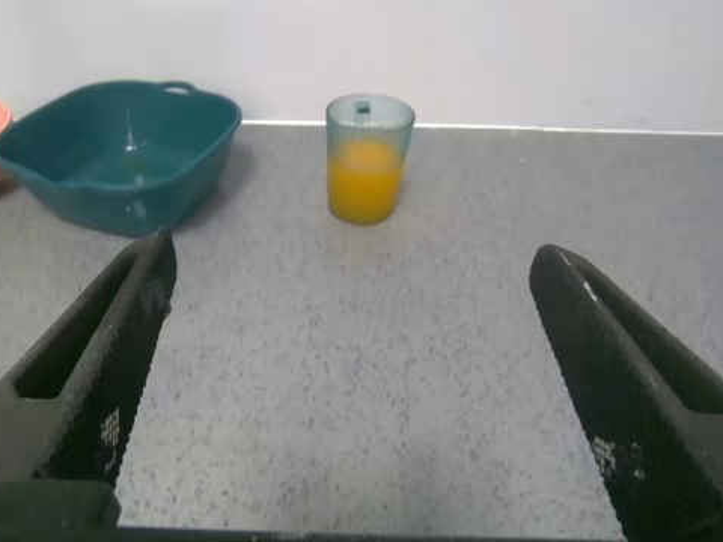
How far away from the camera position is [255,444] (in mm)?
320

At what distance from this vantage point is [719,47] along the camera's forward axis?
2.193ft

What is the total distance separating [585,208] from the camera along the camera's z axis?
0.574 m

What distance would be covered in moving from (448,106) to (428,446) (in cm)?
49.6

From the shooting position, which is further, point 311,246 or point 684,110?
point 684,110

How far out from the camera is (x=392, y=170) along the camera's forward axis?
47.7 centimetres

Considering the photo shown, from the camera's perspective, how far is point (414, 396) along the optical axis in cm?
36.3

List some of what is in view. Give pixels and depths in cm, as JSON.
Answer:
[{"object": "cup", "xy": [369, 158], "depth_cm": 45.6}, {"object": "tub", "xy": [119, 154], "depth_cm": 56.3}]

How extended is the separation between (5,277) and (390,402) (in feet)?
1.180

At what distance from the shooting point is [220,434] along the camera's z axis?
0.322 metres

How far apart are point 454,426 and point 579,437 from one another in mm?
86

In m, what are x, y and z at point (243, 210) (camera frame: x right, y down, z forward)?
(-0.128, -0.066, 0.517)

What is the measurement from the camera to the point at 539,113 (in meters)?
0.705

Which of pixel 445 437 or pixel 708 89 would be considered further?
pixel 708 89

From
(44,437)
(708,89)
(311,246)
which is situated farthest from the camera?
(708,89)

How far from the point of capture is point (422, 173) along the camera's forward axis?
0.602 m

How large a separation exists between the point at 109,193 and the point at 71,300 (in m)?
0.099

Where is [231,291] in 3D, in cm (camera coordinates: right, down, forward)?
(-11.6, 1.8, 42.5)
